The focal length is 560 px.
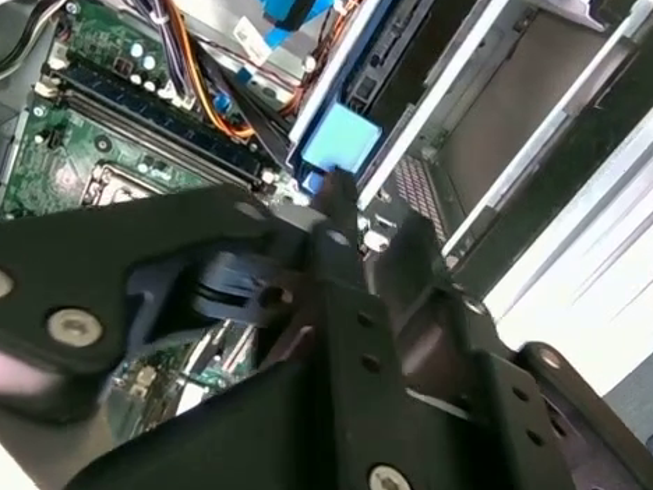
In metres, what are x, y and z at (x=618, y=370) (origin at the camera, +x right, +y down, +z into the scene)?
(0.258, 0.111, 0.480)

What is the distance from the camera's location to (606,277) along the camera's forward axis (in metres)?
0.434

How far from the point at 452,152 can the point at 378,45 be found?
0.156 metres

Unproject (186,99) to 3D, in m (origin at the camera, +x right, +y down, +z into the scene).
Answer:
(-0.084, -0.087, 0.335)

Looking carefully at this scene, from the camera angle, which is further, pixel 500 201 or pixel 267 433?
pixel 500 201

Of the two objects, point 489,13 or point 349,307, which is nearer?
point 349,307

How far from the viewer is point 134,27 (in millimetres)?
339

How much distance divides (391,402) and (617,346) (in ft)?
1.517

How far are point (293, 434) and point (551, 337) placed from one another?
1.441ft

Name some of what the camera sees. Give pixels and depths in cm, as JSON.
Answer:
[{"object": "disk", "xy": [338, 141], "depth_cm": 22.1}, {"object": "silver bay walls", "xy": [516, 52], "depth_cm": 32.4}]

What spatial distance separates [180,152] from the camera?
36.9 cm

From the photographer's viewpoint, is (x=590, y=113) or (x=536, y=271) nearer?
(x=590, y=113)

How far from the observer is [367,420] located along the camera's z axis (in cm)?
7.3

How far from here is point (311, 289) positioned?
3.96 inches

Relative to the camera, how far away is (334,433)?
0.226 ft

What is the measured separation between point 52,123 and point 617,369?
1.611 feet

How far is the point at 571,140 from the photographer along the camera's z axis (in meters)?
0.201

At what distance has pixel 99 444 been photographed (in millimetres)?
69
